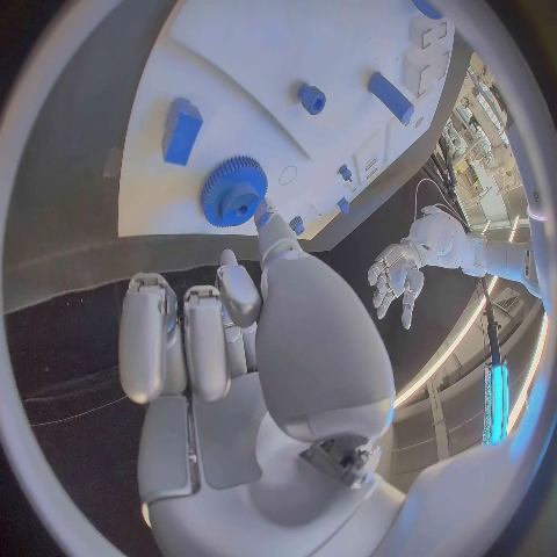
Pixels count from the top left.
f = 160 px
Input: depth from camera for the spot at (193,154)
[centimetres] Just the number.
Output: 8.4
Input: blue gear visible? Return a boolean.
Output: true
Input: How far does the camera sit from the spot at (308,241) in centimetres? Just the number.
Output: 41.5
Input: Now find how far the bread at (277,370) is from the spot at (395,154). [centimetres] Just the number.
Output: no bread visible
